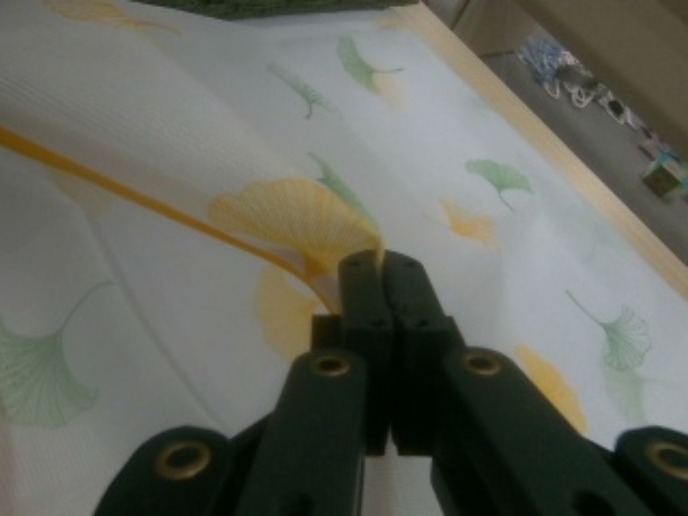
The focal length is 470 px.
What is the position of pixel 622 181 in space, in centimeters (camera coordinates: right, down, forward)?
(109.0, -29.9, 184.9)

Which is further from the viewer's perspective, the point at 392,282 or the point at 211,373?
the point at 211,373

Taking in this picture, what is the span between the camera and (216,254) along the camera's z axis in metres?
0.226

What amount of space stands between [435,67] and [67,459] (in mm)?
383

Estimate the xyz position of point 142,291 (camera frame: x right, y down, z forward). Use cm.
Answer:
(-8.8, 1.5, 20.2)

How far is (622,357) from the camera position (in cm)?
29.7

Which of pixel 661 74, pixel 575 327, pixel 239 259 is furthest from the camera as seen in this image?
pixel 661 74

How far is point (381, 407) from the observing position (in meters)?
0.080

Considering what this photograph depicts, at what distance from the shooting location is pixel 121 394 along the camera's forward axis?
0.581 ft

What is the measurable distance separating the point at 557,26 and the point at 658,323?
1410 millimetres

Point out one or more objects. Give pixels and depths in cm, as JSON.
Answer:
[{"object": "ginkgo-print cloth", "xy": [147, 216], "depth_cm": 22.3}]

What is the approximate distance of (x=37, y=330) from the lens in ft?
0.583

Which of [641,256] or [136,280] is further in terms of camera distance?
[641,256]

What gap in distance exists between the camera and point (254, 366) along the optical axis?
204 mm

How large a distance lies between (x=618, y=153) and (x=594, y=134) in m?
0.124

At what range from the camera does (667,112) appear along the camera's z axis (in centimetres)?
137.4

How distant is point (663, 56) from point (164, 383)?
5.234 ft

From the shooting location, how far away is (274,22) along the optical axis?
349 mm
